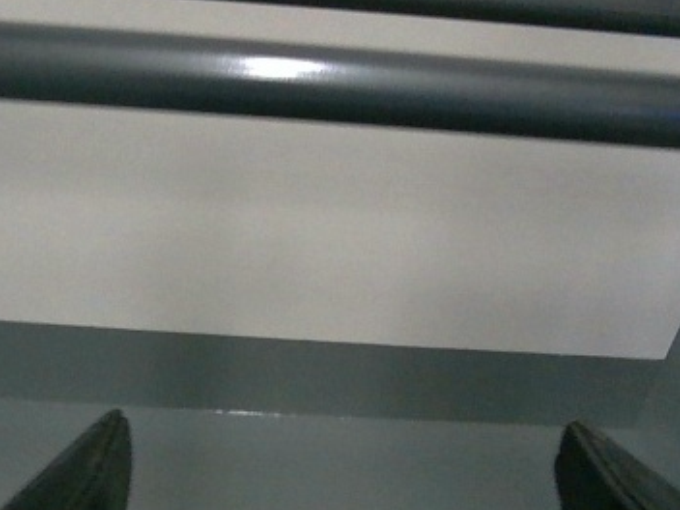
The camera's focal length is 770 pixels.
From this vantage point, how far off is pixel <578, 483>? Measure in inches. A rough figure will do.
4 in.
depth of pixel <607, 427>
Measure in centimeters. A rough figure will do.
99 cm.
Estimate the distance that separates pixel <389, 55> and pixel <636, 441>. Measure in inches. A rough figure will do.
34 in.
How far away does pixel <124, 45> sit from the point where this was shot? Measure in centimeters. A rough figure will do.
24 cm.
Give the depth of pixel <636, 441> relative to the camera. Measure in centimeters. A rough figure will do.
98 cm.
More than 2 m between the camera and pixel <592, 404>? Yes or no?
No.
